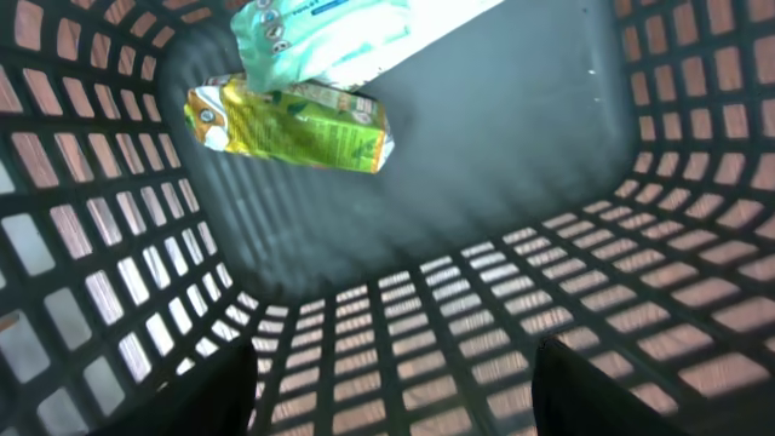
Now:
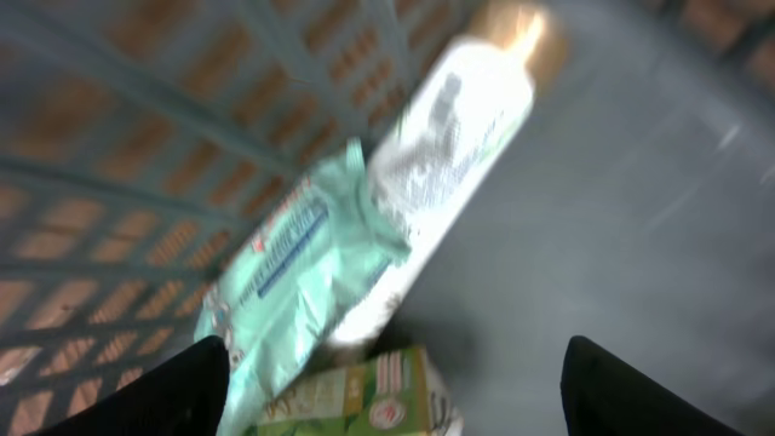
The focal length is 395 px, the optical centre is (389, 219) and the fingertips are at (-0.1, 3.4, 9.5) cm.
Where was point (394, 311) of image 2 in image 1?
[368, 82]
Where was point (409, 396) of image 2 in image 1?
[375, 117]
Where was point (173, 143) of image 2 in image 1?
out of view
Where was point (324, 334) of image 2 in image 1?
[347, 57]
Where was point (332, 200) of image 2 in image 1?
out of view
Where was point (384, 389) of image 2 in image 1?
[361, 109]
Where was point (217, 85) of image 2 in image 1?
out of view
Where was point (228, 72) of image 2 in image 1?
out of view
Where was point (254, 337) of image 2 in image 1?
[304, 37]
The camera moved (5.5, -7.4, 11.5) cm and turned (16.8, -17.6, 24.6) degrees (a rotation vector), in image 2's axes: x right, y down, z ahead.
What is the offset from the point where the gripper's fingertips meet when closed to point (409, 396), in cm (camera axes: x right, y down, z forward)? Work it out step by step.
In image 1: (375, 117)
Lens distortion: small
With the camera's turn undone = (375, 117) rotated by (-16.8, 17.6, -24.6) degrees = (478, 220)
Shift in y = 220 − 396 = -176 px
Pixels from centre = 220 − 219 = 1 px
Depth = (focal length × move down − pixels from centre × move ahead) / shift = (395 × (-7.4) − 1 × 11.5) / (-176) = (-2923 − 11.5) / (-176) = -2934.5 / (-176) = 16.7 cm
Right of the camera = (x − centre x) × depth / focal length = (409 − 389) × 16.7 / 395 = 0.8 cm
Down from the camera = (y − centre y) × depth / focal length = (396 − 219) × 16.7 / 395 = 7.5 cm
Offset = (right, down, depth) − fingertips = (0.8, 7.5, 16.7) − (-0.1, 3.4, 9.5) = (0.9, 4.1, 7.2) cm
Between the fingers? no
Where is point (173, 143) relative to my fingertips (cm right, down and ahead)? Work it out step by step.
In image 1: out of view, so can't triangulate
Depth by eye ≈ 12.7 cm
Right of the camera = (x − centre x) × depth / focal length = (173 − 389) × 12.7 / 395 = -6.9 cm
Down from the camera = (y − centre y) × depth / focal length = (143 − 219) × 12.7 / 395 = -2.4 cm
Offset = (right, down, depth) − fingertips = (-6.9, -2.4, 12.7) − (-0.1, 3.4, 9.5) = (-6.8, -5.8, 3.2) cm
Between the fingers? no
